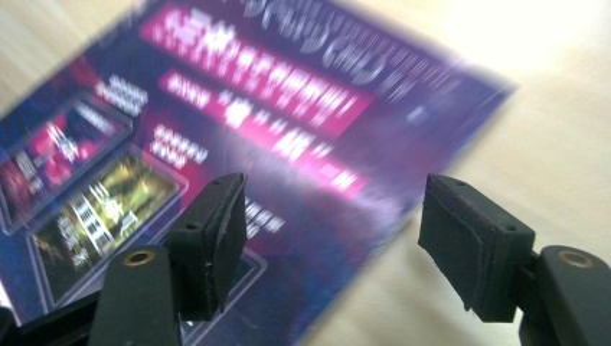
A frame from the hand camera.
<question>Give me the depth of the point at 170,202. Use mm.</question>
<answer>129</answer>
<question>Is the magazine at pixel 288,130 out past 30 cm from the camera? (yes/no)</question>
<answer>No.</answer>
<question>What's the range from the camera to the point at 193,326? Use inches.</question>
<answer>4.3</answer>
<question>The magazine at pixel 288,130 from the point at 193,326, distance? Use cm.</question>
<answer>8.3</answer>
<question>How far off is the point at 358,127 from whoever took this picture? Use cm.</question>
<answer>13.0</answer>
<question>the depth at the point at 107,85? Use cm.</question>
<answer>16.0</answer>
